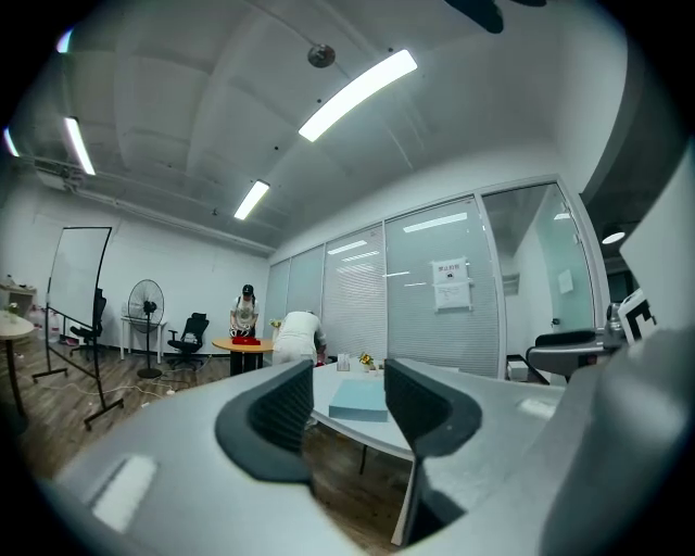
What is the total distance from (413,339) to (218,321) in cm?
376.4

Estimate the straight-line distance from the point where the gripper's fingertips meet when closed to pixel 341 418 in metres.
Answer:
0.655

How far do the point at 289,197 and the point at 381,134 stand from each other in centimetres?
217.1

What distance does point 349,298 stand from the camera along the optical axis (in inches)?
82.75

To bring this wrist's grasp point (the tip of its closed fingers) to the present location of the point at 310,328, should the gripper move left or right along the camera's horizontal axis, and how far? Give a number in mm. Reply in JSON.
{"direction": "left", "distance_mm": 384}

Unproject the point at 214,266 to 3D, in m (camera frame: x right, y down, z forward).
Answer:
(-3.061, -0.327, 3.105)

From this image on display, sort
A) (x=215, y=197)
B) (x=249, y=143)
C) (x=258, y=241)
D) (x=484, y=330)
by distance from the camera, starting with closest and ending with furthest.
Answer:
(x=484, y=330) → (x=249, y=143) → (x=215, y=197) → (x=258, y=241)

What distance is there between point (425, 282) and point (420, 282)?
0.044 m

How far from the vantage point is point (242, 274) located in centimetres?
357.9

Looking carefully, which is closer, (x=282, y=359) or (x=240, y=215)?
(x=282, y=359)

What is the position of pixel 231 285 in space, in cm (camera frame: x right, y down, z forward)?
(-273.3, 9.5, 334.2)

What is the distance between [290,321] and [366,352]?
36.17 inches

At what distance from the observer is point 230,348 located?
1519mm

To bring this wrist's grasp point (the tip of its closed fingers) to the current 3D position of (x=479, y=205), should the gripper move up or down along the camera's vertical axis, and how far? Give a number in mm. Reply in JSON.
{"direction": "up", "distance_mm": 774}

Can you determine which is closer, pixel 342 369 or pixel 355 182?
pixel 342 369

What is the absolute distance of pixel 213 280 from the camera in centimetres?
304.5

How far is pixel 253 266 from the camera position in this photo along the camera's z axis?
12.536 feet

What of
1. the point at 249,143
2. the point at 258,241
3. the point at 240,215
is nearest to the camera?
the point at 249,143

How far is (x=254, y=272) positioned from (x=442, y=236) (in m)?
4.068

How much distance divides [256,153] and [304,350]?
3.038 m

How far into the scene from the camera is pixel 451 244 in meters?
1.409

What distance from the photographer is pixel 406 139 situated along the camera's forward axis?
5.906 ft

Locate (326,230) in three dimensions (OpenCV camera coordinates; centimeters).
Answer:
(-38.8, -84.6, 267.4)

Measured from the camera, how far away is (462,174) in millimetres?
1389

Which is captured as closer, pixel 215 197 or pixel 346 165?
pixel 346 165

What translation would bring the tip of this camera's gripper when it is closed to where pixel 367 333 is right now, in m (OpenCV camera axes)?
(0.201, 0.558, 1.720)

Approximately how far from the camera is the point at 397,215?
1818 mm
